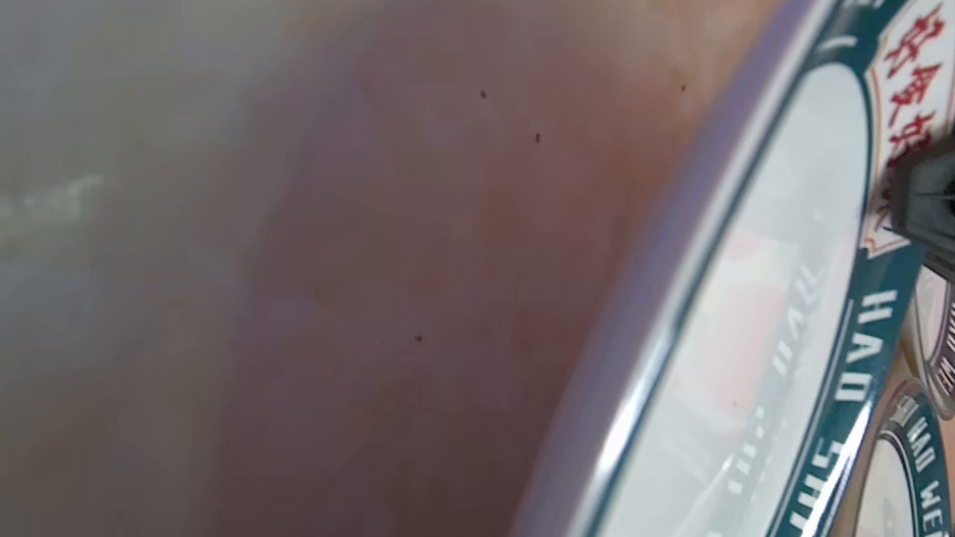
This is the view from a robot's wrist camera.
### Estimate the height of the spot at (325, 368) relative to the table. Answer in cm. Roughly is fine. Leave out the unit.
0

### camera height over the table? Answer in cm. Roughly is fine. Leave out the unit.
8

